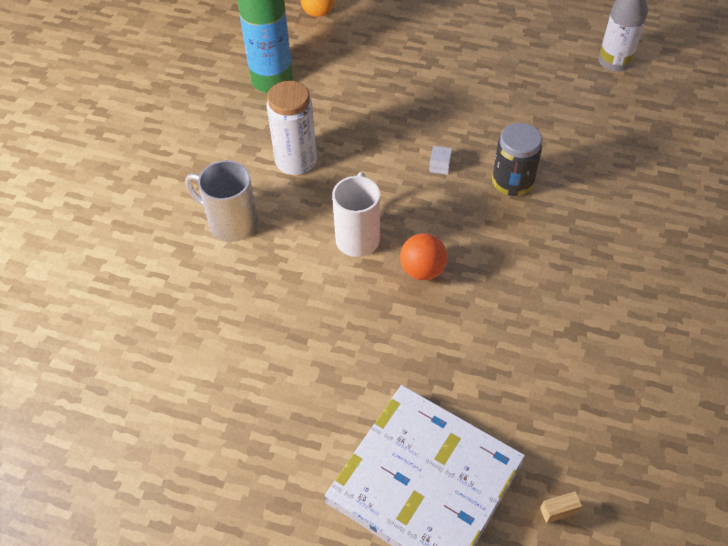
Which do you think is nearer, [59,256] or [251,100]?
[59,256]

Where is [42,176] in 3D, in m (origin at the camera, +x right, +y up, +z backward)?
(-0.530, 0.160, -1.404)

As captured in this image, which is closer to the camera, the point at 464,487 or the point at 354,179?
the point at 464,487

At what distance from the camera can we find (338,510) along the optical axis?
1076 millimetres

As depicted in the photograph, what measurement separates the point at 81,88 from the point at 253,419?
0.736 metres

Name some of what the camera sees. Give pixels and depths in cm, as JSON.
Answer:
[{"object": "jar", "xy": [292, 127], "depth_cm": 130.1}, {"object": "cube", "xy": [439, 160], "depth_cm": 136.9}]

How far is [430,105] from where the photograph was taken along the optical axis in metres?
1.484

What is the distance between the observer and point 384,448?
1.093 meters

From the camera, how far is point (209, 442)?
113.3 centimetres

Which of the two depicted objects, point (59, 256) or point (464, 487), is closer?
point (464, 487)

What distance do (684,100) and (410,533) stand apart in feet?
2.993

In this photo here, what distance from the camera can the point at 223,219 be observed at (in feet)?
4.186

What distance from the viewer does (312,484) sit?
1.098 metres

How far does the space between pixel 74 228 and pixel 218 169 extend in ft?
0.843

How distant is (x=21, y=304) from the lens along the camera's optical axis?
1262 mm

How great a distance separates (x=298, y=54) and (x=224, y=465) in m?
0.795

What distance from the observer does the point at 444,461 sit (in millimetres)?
1081

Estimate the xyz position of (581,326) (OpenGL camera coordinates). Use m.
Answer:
(0.312, -0.077, -1.226)
